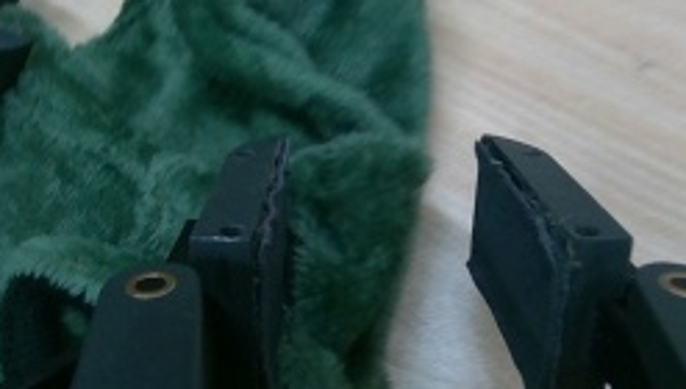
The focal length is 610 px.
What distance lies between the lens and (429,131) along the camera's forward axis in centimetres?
14.4

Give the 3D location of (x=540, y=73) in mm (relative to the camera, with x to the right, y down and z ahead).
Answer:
(48, -29, 145)

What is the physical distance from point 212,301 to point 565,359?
0.044m

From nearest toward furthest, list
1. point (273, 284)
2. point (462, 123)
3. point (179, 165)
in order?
point (273, 284)
point (179, 165)
point (462, 123)

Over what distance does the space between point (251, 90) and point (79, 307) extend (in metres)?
0.053

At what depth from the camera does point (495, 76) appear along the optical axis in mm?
147

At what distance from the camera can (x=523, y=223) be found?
0.272 feet

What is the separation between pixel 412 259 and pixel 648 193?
0.052 metres

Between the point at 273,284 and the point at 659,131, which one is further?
the point at 659,131

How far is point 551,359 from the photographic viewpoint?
7.7 cm

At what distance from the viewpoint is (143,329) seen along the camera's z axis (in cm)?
6.1

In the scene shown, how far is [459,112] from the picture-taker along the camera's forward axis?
145 millimetres

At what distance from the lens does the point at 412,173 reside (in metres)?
0.092

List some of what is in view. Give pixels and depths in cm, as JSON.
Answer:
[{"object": "fleece", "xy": [90, 159], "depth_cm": 12.9}]

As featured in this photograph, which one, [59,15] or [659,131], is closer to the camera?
[659,131]

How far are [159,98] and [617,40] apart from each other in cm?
11.3

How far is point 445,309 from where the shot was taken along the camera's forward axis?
0.416 feet

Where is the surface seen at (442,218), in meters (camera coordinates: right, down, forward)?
(0.022, 0.005, 0.135)
